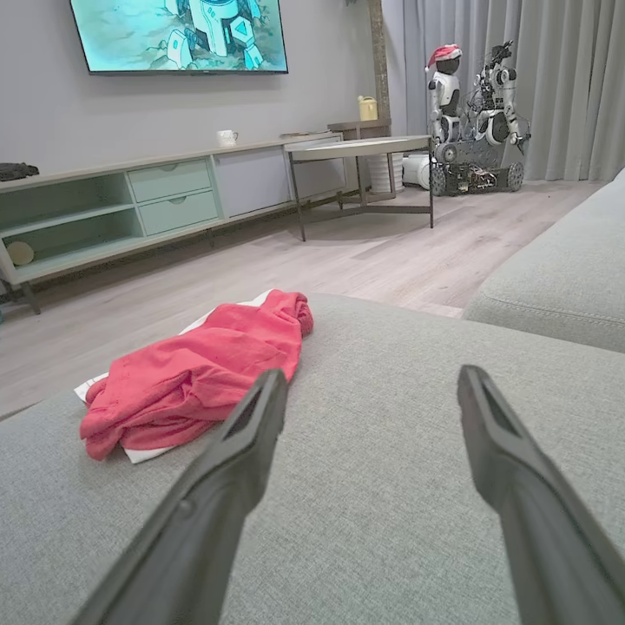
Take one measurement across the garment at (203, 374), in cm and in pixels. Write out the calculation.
True size ≈ 23.0 cm
Edge pixels: (82, 438), (311, 317)
Apparent size = sqrt((311 - 82)^2 + (438 - 317)^2) = 259 px
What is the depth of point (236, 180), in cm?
232.9
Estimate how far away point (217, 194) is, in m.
2.236
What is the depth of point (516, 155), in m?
3.201
